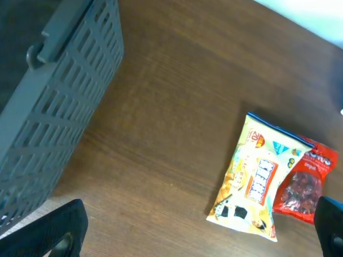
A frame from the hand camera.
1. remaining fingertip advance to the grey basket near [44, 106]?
~0.149 meters.
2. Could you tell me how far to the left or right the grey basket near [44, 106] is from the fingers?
Left by 0.161 meters.
